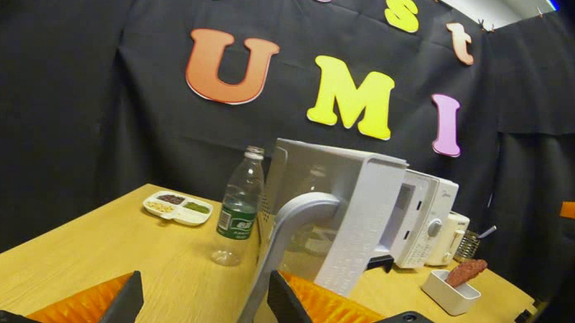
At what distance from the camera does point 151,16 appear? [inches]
around 26.9 in
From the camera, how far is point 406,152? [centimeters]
around 95.3 cm
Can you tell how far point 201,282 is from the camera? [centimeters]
around 30.8 cm
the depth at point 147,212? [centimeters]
around 48.3 cm
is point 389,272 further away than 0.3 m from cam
yes
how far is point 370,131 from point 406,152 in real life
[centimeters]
around 17.8 cm
